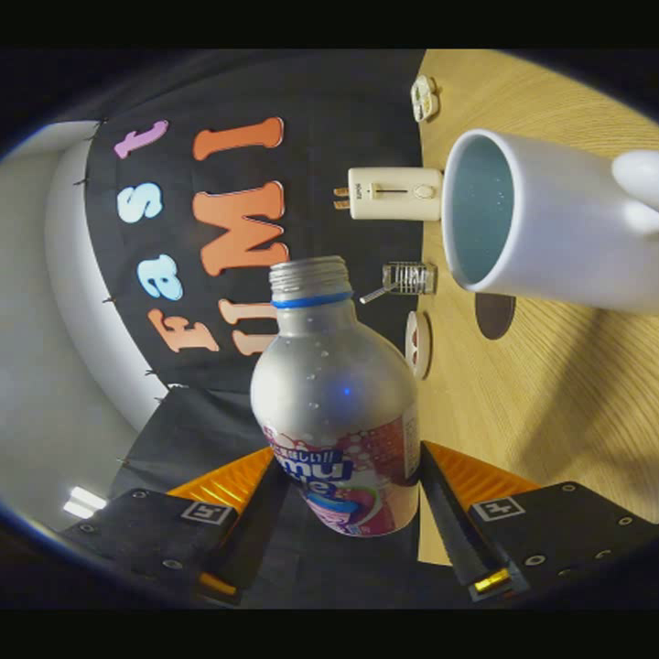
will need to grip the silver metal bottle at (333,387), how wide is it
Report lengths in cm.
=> 6.0 centimetres
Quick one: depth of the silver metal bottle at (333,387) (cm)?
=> 9.5 centimetres
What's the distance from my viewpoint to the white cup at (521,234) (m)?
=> 0.060 metres
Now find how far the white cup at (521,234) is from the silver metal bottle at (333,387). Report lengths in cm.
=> 7.5 centimetres
